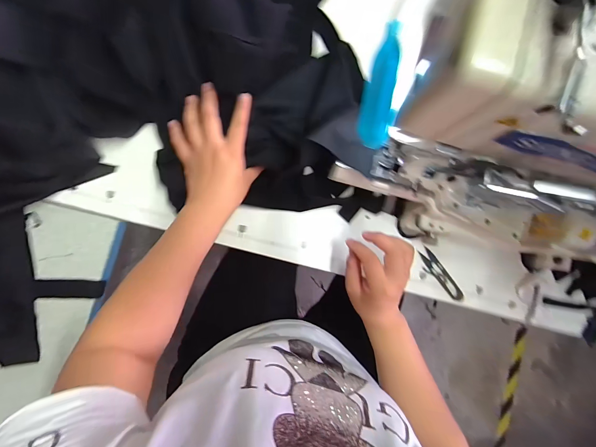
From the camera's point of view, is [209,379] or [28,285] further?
[28,285]

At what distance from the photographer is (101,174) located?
42.9 cm

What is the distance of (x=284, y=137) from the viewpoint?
42.3 cm

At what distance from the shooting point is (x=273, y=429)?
25.3 centimetres

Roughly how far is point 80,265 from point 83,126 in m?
0.20

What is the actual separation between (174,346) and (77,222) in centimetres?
28.4

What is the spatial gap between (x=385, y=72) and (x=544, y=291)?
0.48m

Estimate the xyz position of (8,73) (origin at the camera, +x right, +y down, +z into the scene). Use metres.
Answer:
(-0.360, -0.187, 0.362)

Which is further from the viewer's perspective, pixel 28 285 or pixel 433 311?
pixel 433 311

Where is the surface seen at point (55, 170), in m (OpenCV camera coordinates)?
(-0.336, -0.074, 0.405)

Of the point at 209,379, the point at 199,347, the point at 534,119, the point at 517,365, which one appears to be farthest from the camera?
the point at 517,365

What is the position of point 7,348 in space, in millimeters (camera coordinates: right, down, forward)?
(-401, 173, 403)

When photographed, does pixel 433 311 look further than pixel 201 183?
Yes

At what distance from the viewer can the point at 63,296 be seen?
0.43m

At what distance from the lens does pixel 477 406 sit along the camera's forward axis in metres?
1.35

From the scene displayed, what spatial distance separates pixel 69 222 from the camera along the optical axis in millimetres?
428

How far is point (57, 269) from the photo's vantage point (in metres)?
0.43

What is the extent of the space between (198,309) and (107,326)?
24.1cm

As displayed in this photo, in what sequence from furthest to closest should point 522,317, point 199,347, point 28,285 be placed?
point 199,347 > point 522,317 > point 28,285

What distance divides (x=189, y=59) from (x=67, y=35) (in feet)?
0.47

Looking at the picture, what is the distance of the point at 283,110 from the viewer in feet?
1.34

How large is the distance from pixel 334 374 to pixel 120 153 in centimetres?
42.3

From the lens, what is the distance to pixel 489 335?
1.21 metres
